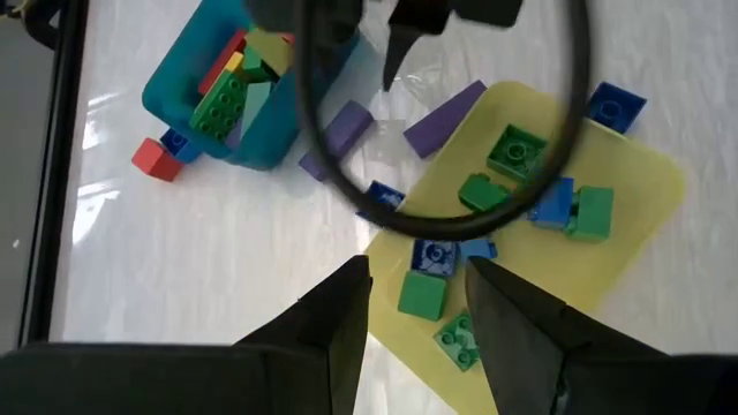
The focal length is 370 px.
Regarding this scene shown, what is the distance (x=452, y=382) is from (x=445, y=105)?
0.22 m

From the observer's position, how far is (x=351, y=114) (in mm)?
328

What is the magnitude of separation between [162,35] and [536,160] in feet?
1.46

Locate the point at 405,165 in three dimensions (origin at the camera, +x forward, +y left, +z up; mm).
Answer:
(322, -29, 40)

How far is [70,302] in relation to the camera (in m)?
0.40

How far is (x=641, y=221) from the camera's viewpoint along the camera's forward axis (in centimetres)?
26.1

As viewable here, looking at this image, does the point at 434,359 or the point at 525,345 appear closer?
the point at 525,345

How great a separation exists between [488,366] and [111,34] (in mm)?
585

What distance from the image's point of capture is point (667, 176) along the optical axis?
0.21 meters

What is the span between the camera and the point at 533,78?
0.31 m

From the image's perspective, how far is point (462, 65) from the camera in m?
0.33

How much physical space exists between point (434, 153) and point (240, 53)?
0.21 metres

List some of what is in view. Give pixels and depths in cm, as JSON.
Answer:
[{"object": "yellow tray", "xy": [646, 197], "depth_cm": 25.0}, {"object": "teal tray", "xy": [271, 131], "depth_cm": 31.5}]

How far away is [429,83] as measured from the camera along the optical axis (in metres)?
0.33

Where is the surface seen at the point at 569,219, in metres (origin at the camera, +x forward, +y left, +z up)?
(0.247, -0.131, -0.005)

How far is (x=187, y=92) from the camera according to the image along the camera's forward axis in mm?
362

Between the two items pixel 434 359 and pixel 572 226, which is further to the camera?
pixel 434 359

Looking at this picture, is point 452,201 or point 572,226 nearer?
point 572,226
